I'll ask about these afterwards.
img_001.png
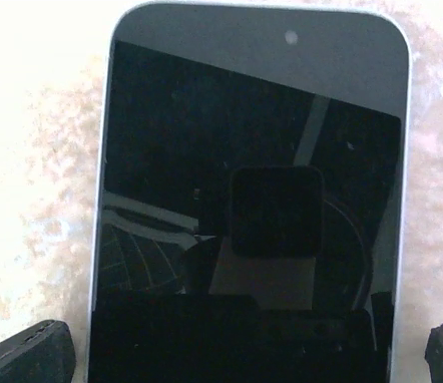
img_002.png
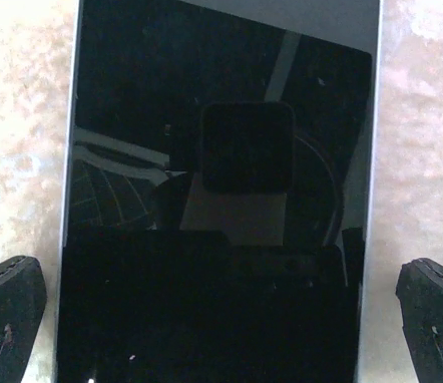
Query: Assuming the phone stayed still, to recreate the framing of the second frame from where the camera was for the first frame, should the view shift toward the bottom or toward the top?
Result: Toward the bottom.
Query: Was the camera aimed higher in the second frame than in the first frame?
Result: No.
